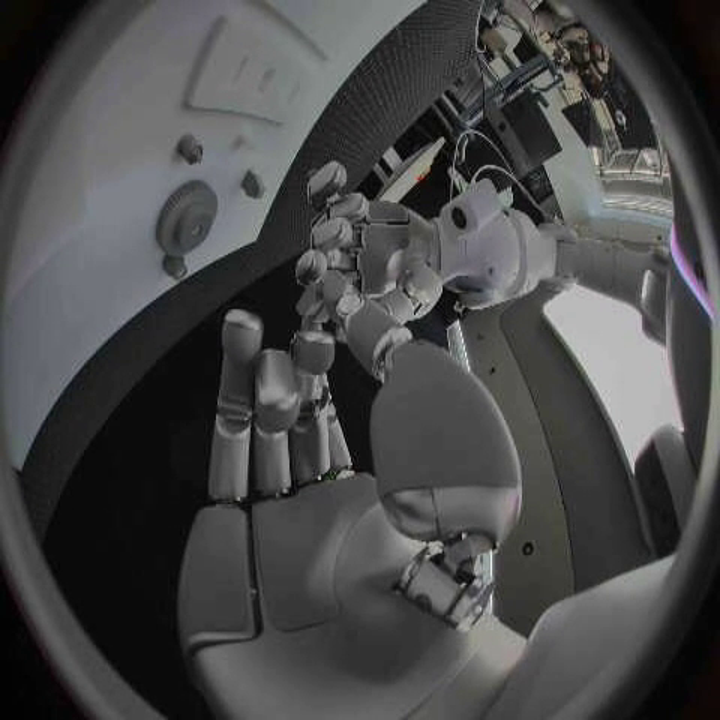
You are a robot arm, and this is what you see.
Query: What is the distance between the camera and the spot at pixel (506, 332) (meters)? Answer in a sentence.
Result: The distance between the camera and the spot at pixel (506, 332) comes out to 1.73 m.
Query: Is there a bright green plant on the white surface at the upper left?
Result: No, there is no plant on that white surface.
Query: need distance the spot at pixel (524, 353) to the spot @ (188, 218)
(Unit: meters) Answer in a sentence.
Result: The vector from the spot at pixel (524, 353) to the spot @ (188, 218) has a length of 2.13 m.
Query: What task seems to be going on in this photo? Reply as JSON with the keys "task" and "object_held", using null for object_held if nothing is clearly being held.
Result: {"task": "positioning two robot hands near a white surface with grey round parts on it", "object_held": null}
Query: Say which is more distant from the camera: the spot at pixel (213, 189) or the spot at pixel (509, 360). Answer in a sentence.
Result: Ranking the spot at pixel (213, 189) and the spot at pixel (509, 360) by depth, the farther comes out as the spot at pixel (509, 360).
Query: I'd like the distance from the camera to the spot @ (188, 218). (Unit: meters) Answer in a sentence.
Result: In this image, the depth of the spot @ (188, 218) is roughly 0.11 m.
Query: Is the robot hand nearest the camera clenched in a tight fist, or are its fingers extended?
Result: Its fingers are mostly extended rather than clenched in a fist.
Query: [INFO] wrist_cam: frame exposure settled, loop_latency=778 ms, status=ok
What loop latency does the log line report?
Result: The log line reports a loop latency of 778 ms.
